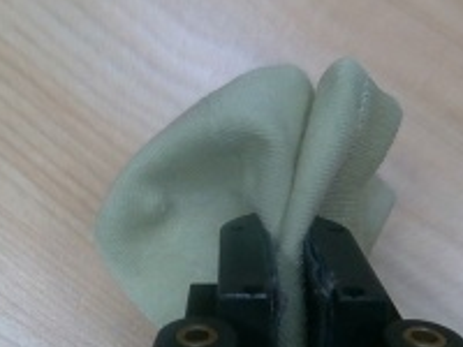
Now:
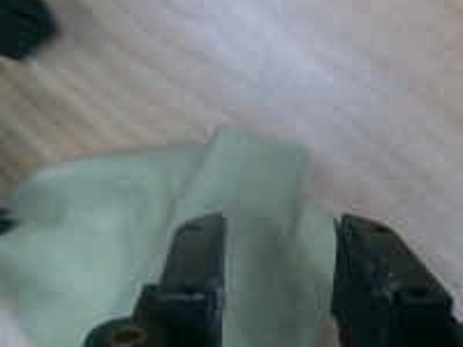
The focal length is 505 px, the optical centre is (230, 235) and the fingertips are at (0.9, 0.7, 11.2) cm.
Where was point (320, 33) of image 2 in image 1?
[328, 49]
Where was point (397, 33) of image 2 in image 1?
[393, 48]
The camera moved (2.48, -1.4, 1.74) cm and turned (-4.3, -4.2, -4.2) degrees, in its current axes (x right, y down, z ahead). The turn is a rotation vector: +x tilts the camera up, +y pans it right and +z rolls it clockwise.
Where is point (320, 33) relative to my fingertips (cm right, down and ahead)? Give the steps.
In image 1: (328, 49)
Lens distortion: small
With the camera's turn undone = (328, 49) rotated by (4.3, 4.2, 4.2) degrees = (386, 10)
Disparity in x = 386 - 320 = 66 px
Pixels from centre = 386 - 230 = 156 px
Depth = (focal length * move right - pixels from centre * move ahead) / disparity = (505 * 2.48 - 156 * 1.74) / 66 = (1252.4 - 271.44) / 66 = 980.96 / 66 = 14.9 cm
Right of the camera = (x - centre x) * depth / focal length = (320 - 230) * 14.9 / 505 = 2.7 cm
Down from the camera = (y - centre y) * depth / focal length = (33 - 235) * 14.9 / 505 = -6.0 cm
Offset = (right, down, depth) - fingertips = (2.7, -6.0, 14.9) - (0.9, 0.7, 11.2) = (1.8, -6.7, 3.7) cm
Between the fingers? no
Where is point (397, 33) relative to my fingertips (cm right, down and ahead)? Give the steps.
In image 1: (393, 48)
Lens distortion: small
With the camera's turn undone = (393, 48) rotated by (4.3, 4.2, 4.2) degrees = (456, 12)
Disparity in x = 456 - 397 = 59 px
Pixels from centre = 456 - 230 = 226 px
Depth = (focal length * move right - pixels from centre * move ahead) / disparity = (505 * 2.48 - 226 * 1.74) / 59 = (1252.4 - 393.24) / 59 = 859.16 / 59 = 14.6 cm
Right of the camera = (x - centre x) * depth / focal length = (397 - 230) * 14.6 / 505 = 4.8 cm
Down from the camera = (y - centre y) * depth / focal length = (33 - 235) * 14.6 / 505 = -5.8 cm
Offset = (right, down, depth) - fingertips = (4.8, -5.8, 14.6) - (0.9, 0.7, 11.2) = (3.9, -6.5, 3.4) cm
Between the fingers? no
